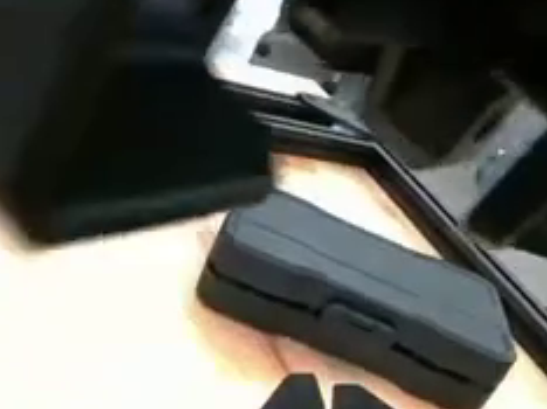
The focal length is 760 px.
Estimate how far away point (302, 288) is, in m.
0.356
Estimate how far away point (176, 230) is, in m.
0.410
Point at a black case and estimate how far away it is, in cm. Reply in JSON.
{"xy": [307, 276], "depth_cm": 35.3}
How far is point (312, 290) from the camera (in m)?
0.356
